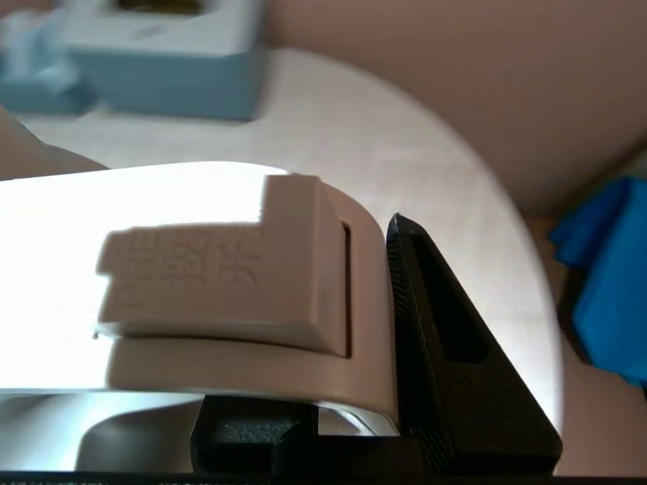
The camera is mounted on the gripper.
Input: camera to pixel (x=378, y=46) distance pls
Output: 18.4 inches
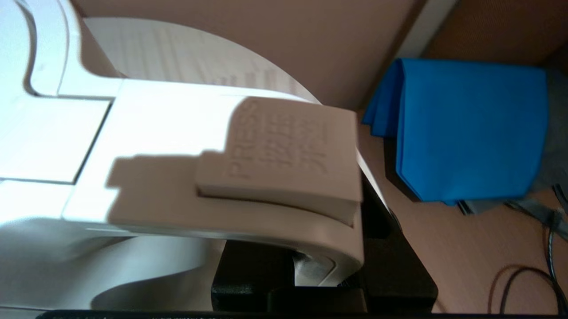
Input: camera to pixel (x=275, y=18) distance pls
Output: 16.6 inches
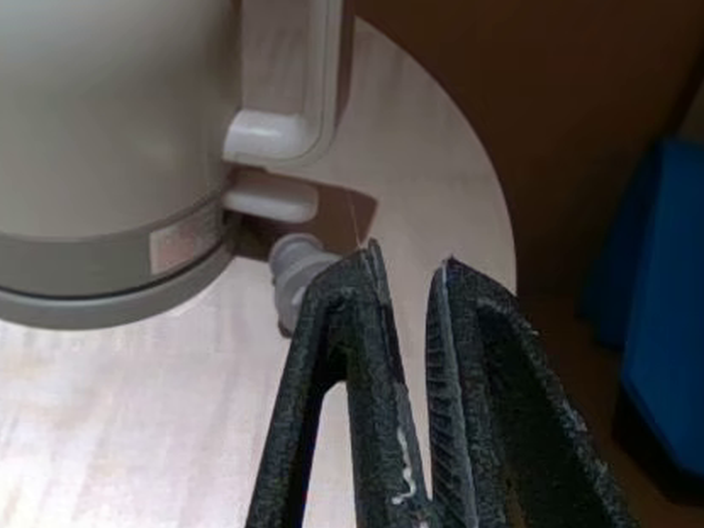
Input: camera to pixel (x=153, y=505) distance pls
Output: 15.3 inches
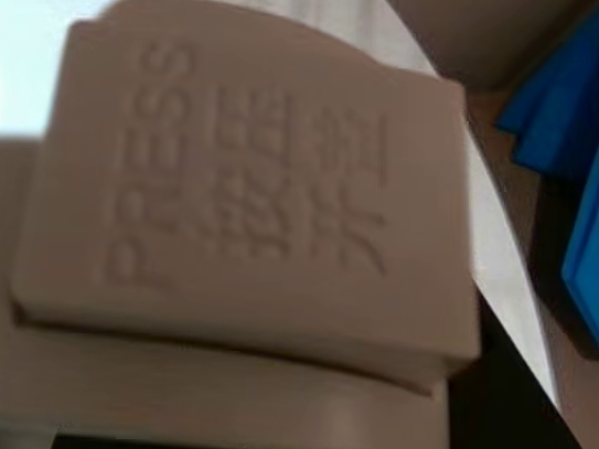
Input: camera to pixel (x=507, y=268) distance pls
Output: 9.2 inches
